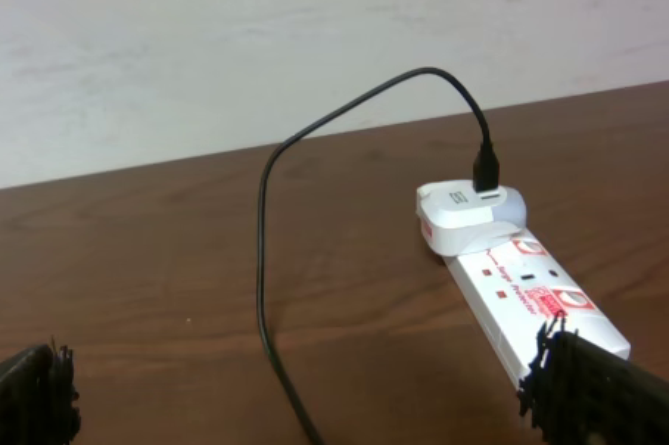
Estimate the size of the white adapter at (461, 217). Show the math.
Actual span ≈ 7.4 cm
Edges: (422, 221), (525, 211)
Span in the image = √((525 − 422)² + (221 − 211)²) = 103 px
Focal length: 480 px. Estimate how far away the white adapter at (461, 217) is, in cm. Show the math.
Distance = focal length × actual span ÷ span in the image = 480 × 7.4 ÷ 103 = 34.5 cm
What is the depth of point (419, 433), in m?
0.258
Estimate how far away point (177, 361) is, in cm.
33.0
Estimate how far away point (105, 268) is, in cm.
44.2
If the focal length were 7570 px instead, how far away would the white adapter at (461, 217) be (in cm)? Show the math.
Distance = focal length × actual span ÷ span in the image = 7570 × 7.4 ÷ 103 = 543.9 cm
